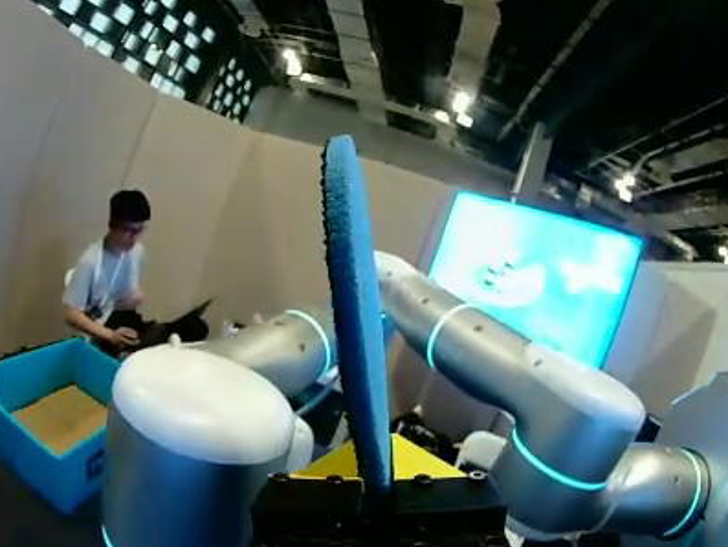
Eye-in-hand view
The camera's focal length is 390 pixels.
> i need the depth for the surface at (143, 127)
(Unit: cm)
216.8 cm
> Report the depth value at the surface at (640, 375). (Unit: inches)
77.3 in
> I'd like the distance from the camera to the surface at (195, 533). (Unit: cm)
13.6 cm
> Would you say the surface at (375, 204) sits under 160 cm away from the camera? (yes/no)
no
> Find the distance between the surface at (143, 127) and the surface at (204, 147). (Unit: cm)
48.5 cm
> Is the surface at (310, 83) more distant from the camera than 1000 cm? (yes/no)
no
